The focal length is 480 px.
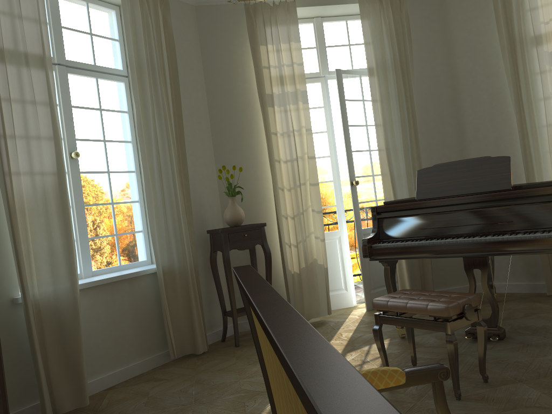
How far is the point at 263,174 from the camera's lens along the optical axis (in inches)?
202

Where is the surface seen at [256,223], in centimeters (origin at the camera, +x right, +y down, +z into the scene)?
(-21, 18, 512)

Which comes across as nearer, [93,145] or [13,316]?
[13,316]

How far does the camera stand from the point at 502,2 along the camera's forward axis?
194 inches

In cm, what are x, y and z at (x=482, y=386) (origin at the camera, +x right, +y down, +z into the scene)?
(126, 110, 292)

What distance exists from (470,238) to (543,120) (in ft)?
7.10

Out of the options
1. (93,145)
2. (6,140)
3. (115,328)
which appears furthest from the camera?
(93,145)

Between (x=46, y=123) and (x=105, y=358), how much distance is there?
6.15 feet

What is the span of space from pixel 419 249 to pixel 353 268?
9240 millimetres

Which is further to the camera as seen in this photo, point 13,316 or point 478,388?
point 13,316

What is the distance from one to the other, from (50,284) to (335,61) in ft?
12.9

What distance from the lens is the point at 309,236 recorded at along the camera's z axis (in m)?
5.09

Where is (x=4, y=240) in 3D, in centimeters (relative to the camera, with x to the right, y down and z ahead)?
(-188, 23, 331)

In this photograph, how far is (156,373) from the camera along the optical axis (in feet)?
13.2

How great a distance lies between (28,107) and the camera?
3.37 metres

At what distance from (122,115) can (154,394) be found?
2555 millimetres

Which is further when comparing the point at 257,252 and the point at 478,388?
the point at 257,252

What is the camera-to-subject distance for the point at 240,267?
135cm

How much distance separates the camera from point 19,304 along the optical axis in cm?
334

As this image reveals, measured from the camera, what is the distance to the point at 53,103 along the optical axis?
135 inches

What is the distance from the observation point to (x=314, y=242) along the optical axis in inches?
202

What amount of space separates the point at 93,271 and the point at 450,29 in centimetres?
460

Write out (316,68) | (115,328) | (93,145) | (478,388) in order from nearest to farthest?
1. (478,388)
2. (115,328)
3. (93,145)
4. (316,68)
